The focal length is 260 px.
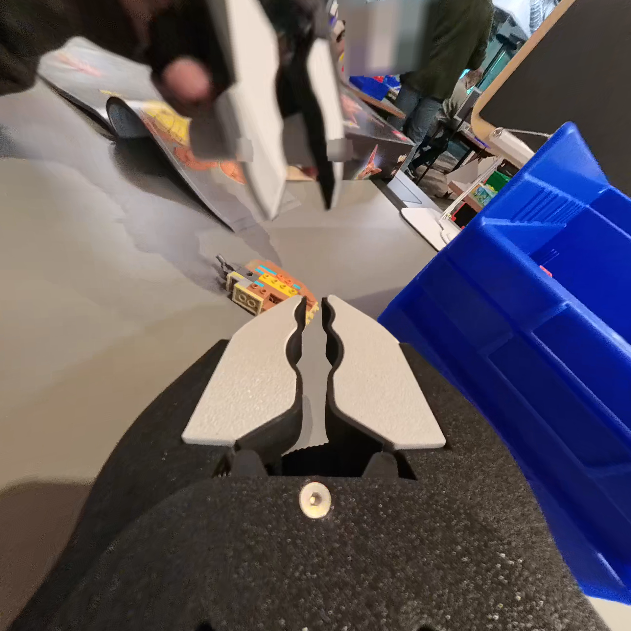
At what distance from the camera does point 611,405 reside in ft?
0.413

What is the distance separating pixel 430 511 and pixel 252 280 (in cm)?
18.1

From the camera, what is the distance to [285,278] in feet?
0.715

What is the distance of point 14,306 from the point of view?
0.143m

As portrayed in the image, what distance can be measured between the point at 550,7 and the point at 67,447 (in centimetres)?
811.3

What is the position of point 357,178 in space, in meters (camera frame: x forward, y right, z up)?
(0.483, 0.076, 0.249)

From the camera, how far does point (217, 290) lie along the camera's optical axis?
0.207 metres

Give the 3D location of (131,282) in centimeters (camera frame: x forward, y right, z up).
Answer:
(18.0, -12.5, 2.2)

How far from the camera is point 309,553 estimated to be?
4.3 centimetres

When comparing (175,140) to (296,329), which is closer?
(296,329)

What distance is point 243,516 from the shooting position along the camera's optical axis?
0.155 feet

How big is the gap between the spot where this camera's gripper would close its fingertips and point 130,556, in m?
0.116

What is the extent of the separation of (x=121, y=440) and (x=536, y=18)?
27.190 feet

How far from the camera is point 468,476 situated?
58mm

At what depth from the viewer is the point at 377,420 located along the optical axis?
0.226 ft

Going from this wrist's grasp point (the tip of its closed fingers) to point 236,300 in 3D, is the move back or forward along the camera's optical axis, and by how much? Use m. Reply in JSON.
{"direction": "forward", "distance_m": 0.060}

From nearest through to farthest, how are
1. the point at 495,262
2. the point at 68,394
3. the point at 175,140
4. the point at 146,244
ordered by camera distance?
the point at 68,394 → the point at 495,262 → the point at 146,244 → the point at 175,140

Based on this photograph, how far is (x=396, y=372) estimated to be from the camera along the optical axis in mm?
84

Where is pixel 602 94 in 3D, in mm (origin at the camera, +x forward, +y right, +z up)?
(372, 404, 311)

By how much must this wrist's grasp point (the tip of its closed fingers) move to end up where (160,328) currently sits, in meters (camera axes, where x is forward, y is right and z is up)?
(0.025, -0.099, -0.017)

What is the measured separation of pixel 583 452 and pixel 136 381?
0.784 ft

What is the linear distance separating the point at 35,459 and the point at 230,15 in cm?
20.2

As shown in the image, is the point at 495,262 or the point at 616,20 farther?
the point at 616,20

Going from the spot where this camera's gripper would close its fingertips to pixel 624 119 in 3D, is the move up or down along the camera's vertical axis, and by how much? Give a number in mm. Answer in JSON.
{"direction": "up", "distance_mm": 260}

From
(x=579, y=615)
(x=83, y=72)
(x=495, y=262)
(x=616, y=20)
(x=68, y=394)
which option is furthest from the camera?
(x=616, y=20)

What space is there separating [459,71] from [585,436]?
2.971 meters

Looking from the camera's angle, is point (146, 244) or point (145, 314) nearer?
point (145, 314)
